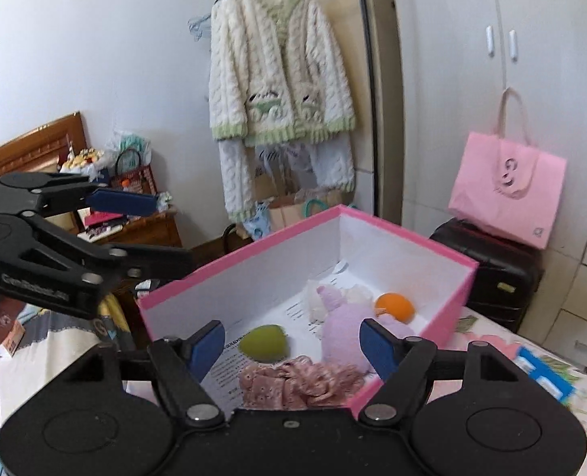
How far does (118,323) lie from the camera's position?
37.29 inches

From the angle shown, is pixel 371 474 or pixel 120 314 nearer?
pixel 371 474

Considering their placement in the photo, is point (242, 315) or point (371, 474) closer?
point (371, 474)

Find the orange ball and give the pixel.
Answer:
(395, 306)

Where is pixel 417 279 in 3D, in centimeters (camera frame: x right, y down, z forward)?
(15.4, 5.0, 34.8)

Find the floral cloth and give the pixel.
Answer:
(302, 382)

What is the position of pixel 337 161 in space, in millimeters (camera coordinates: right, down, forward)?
(195, -342, 1299)

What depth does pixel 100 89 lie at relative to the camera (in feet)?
3.66

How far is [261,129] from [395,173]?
59.9cm

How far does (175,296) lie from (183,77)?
55.93 inches

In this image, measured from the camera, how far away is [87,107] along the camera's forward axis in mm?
1115

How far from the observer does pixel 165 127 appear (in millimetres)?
1379

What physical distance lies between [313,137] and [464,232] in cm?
66.4

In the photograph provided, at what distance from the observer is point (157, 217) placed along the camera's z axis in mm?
1192

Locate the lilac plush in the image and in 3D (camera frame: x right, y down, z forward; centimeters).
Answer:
(342, 332), at (5.0, 9.5, 29.0)

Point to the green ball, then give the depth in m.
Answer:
(264, 344), 0.325 m

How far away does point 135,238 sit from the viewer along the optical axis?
1163mm

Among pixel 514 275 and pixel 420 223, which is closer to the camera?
pixel 514 275

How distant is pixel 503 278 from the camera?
66.3 cm

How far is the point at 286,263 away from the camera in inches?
15.25

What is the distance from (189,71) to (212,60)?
1.728 feet

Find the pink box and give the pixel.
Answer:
(451, 257)
